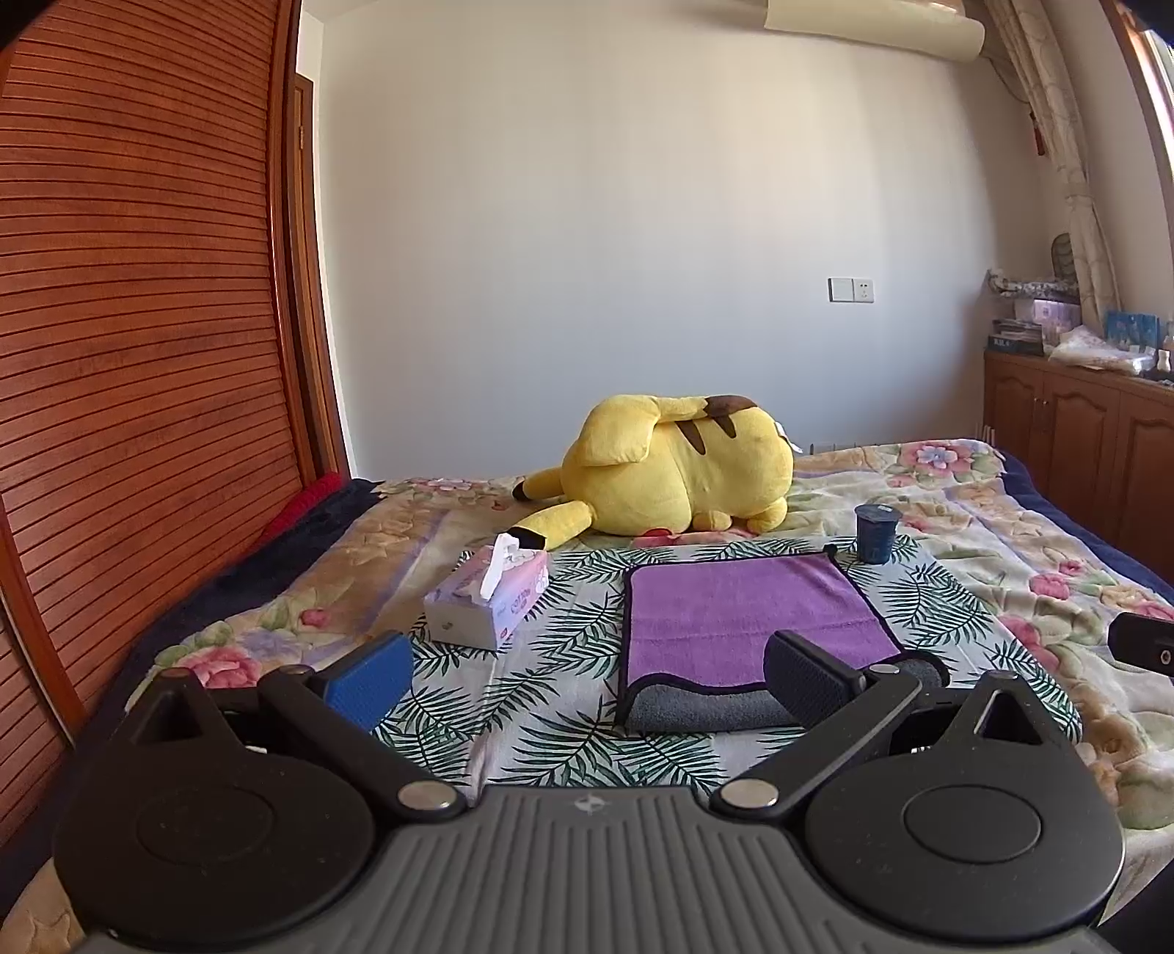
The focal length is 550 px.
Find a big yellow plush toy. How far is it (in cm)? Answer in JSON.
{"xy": [646, 465], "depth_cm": 82.4}
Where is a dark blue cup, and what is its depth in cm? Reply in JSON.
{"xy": [878, 521], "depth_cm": 62.6}
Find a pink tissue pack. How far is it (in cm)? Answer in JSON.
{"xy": [458, 614], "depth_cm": 54.4}
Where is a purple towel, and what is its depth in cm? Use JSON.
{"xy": [698, 627], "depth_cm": 55.2}
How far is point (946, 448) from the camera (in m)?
1.033
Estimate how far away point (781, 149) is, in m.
1.461
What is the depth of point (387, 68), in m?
1.439
